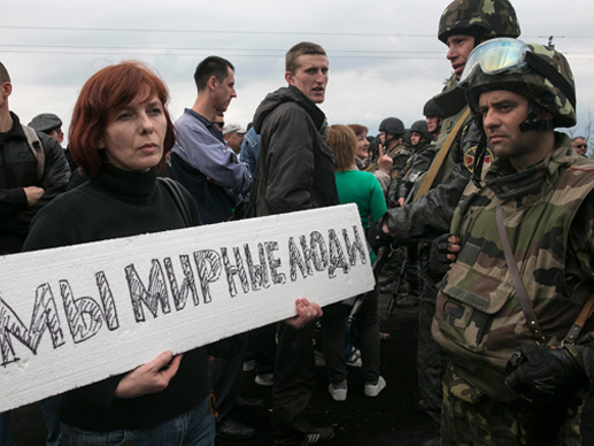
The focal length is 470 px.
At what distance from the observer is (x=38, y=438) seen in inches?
142

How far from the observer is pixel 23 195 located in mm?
2941

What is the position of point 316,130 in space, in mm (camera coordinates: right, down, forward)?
(131, -641, 3235)

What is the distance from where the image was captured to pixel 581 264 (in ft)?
5.72

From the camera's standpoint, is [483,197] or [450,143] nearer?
[483,197]

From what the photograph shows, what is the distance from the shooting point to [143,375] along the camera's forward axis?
141cm

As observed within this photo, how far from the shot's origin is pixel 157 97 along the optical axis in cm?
172

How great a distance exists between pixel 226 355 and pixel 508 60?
1.66m

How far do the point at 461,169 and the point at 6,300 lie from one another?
2.43 metres

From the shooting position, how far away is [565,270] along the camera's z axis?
1.76 metres

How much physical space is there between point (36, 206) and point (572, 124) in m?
3.09

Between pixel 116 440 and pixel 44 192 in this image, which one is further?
pixel 44 192

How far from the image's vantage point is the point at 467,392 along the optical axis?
1984 millimetres

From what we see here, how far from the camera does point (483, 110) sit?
6.88 feet

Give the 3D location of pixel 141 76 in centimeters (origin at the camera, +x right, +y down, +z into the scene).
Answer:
(-56, -53, 165)

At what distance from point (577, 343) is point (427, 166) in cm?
233

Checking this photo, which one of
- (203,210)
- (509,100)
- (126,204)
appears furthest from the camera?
(203,210)

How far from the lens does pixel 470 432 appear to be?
2.06 metres

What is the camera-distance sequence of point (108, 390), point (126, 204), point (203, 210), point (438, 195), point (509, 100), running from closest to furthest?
point (108, 390)
point (126, 204)
point (509, 100)
point (438, 195)
point (203, 210)

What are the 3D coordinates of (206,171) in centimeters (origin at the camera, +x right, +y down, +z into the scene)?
(-73, -41, 368)

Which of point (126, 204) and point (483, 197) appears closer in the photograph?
point (126, 204)

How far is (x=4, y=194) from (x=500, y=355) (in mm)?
2912

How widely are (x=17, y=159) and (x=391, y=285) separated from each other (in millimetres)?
6357
